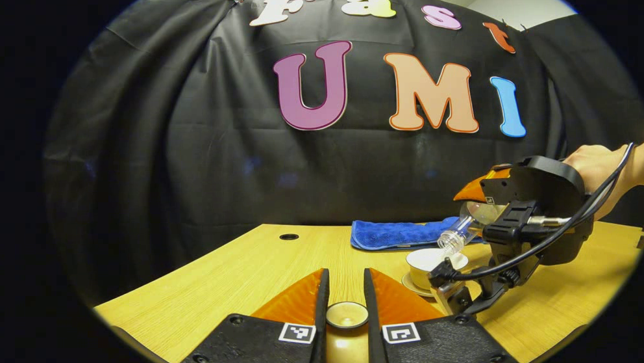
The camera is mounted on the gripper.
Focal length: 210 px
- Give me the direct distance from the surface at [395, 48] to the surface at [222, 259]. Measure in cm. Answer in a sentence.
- A string stretched from the surface at [395, 48] to the surface at [222, 259] would measure 86.3 cm.
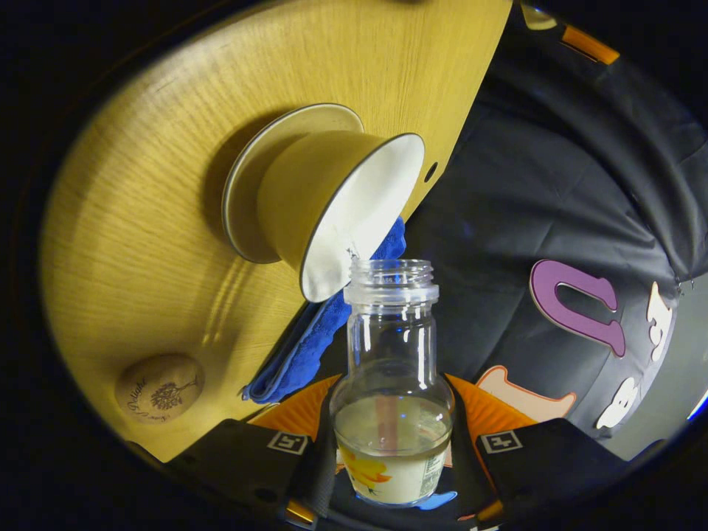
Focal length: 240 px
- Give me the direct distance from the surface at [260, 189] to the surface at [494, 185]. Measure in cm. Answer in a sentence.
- A string stretched from the surface at [260, 189] to the surface at [494, 185] would measure 70.4 cm.
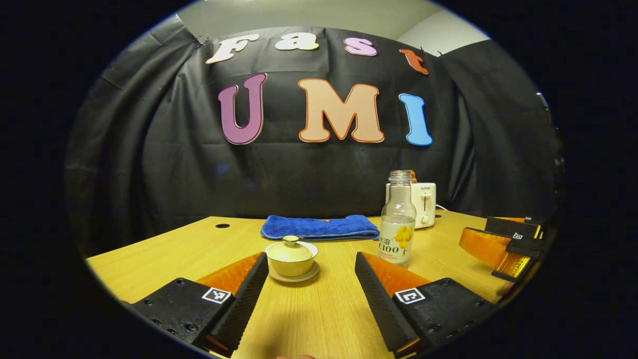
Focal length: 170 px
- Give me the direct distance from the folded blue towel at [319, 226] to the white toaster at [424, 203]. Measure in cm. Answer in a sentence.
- A string stretched from the folded blue towel at [319, 226] to the white toaster at [424, 203] would measure 32.0 cm.
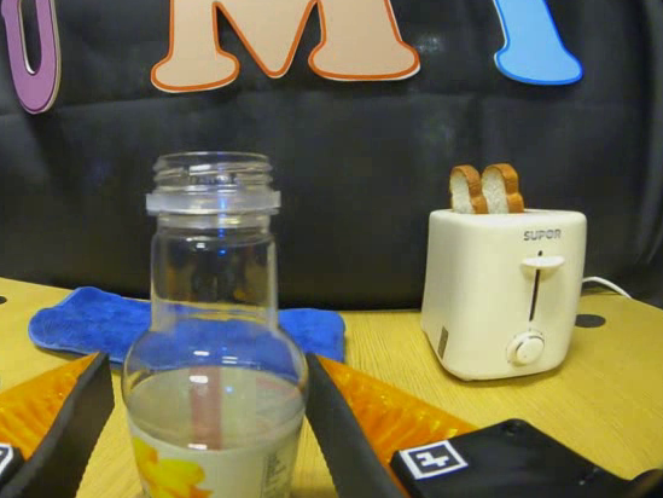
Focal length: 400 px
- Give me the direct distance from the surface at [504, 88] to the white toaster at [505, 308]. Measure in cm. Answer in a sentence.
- A string stretched from the surface at [504, 88] to the white toaster at [505, 308] would measure 35.3 cm.
